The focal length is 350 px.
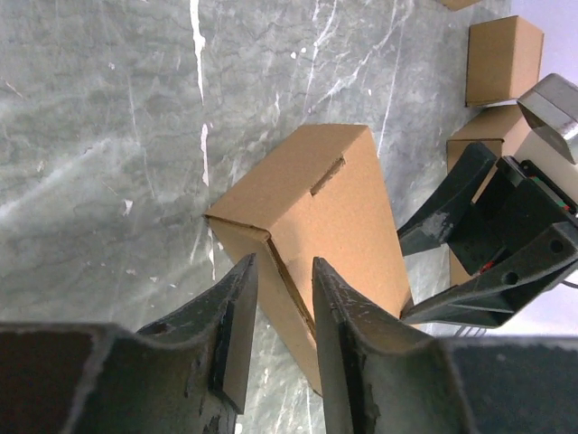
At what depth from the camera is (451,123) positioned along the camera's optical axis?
42.9 cm

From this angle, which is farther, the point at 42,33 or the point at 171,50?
the point at 171,50

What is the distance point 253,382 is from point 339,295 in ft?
0.51

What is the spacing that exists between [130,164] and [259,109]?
8.2cm

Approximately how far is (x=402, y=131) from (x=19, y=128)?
0.983 ft

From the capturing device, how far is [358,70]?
0.27 m

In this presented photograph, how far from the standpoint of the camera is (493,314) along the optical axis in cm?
26.2

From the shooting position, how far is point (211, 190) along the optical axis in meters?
0.19

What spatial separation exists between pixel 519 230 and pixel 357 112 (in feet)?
0.47

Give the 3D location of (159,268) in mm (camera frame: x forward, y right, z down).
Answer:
(169, -62, 24)

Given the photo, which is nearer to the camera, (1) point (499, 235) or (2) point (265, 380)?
(2) point (265, 380)

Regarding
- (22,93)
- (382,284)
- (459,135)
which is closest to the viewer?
(22,93)

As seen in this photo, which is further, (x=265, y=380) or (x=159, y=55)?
(x=265, y=380)

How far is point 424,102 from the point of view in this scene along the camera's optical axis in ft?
1.20

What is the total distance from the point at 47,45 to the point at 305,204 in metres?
0.12

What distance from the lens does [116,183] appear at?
0.489 ft

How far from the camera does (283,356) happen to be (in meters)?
0.25

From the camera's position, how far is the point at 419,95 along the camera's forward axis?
0.35 meters

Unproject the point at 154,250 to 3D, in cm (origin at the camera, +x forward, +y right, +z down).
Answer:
(16.6, -6.3, 1.5)

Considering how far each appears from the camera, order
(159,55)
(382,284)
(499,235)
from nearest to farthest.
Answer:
(159,55), (382,284), (499,235)

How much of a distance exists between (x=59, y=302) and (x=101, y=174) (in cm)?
5.4

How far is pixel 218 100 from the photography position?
18.1 centimetres

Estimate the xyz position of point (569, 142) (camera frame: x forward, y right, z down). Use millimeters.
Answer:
(191, 154, -42)
